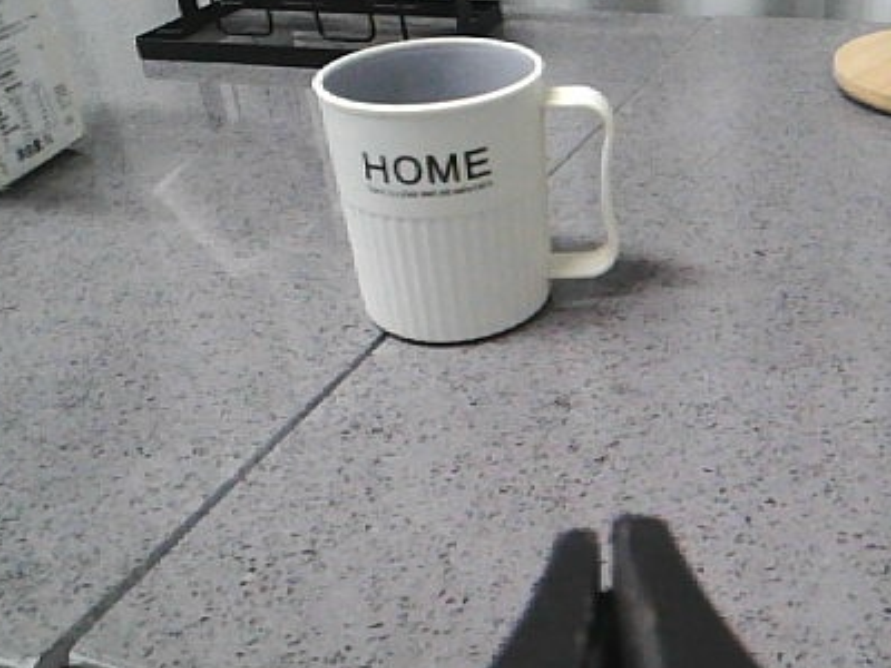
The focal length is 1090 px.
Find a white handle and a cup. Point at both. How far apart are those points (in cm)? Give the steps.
White handle: pixel (566, 263), depth ≈ 44.0 cm
Cup: pixel (433, 123), depth ≈ 36.8 cm
Offset across the image ≈ 6.1 cm
Depth offset = 44.0 − 36.8 = 7.2 cm
Straight-line distance = √(offset across the image² + depth offset²) = √(6.1² + 7.2²) = 9.4 cm
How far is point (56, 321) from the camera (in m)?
0.447
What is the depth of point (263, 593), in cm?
30.9
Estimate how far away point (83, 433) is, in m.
0.380
